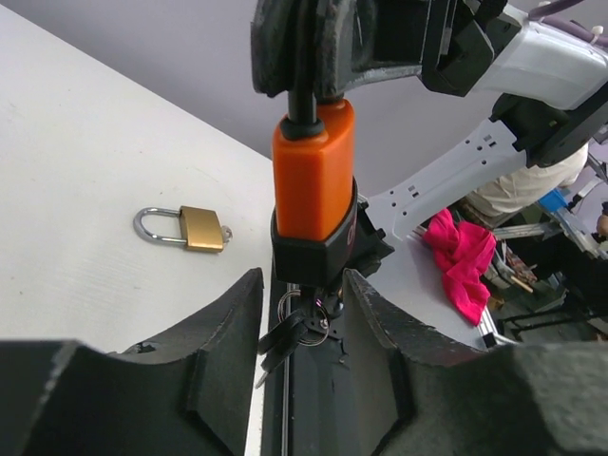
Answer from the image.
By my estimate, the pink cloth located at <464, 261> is 0.86 m from the camera.
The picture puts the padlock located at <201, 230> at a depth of 0.49 m.
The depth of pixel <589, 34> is 0.36 m.
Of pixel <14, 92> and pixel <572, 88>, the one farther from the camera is pixel <14, 92>.
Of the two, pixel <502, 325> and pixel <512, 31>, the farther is pixel <502, 325>.
